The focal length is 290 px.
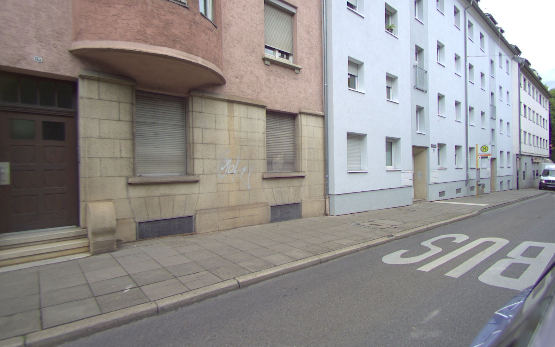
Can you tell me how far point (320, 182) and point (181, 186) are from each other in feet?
16.4

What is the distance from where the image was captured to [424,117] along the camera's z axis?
14.9 m

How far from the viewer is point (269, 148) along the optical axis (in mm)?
8858

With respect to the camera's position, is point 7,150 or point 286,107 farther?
point 286,107

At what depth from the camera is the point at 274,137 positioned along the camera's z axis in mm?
8956

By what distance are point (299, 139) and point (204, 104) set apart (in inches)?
137

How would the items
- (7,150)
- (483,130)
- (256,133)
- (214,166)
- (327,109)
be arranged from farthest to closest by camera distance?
(483,130), (327,109), (256,133), (214,166), (7,150)

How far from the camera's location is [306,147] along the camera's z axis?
9.59 m

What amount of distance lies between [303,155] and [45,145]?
6.68m

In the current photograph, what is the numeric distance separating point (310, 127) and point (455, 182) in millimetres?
12786

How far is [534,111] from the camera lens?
33.2 metres

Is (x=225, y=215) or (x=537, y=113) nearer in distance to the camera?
(x=225, y=215)

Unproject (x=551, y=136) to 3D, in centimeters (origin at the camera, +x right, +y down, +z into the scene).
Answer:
(4047, -476, 4181)

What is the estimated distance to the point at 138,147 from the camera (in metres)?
6.42

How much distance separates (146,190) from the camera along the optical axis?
6.25 metres

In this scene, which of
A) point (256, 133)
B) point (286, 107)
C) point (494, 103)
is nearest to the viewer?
point (256, 133)

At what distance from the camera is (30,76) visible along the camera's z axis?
17.4ft

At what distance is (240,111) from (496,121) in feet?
82.5

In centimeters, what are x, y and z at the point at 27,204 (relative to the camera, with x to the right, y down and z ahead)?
(-452, 61, 525)

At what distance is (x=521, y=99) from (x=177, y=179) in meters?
34.6

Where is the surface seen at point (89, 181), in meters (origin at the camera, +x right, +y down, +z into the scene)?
(-3.57, 0.21, 5.56)

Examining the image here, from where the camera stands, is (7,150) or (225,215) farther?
(225,215)

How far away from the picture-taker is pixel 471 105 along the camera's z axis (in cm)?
1977
